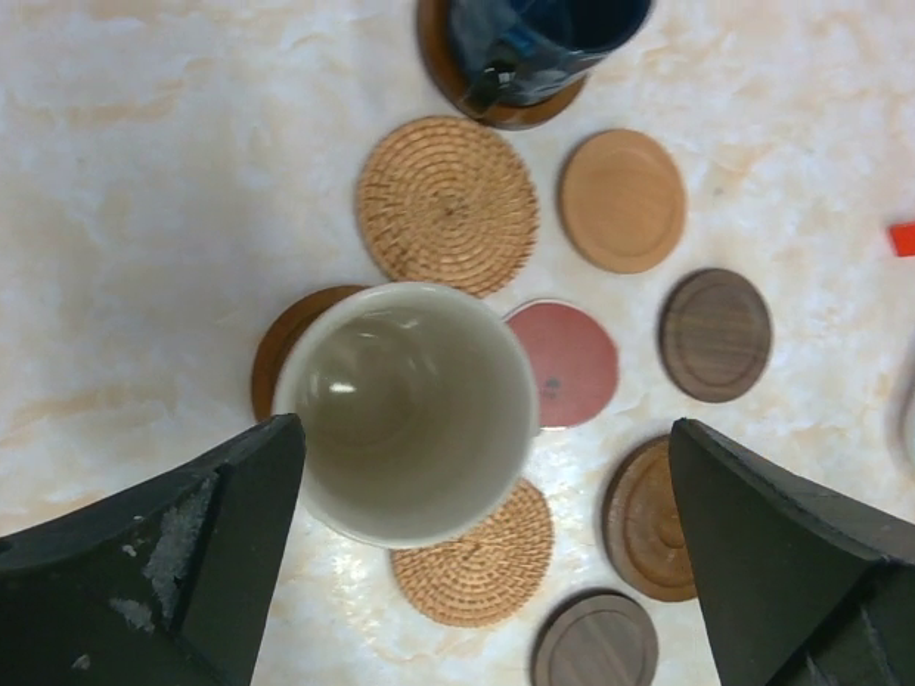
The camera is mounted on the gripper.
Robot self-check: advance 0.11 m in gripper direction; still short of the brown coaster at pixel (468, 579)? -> No.
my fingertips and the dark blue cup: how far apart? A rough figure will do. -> 0.22 m.
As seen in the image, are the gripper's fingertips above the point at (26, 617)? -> Yes.
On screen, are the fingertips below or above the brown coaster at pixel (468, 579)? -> Above.
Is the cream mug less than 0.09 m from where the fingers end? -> No.
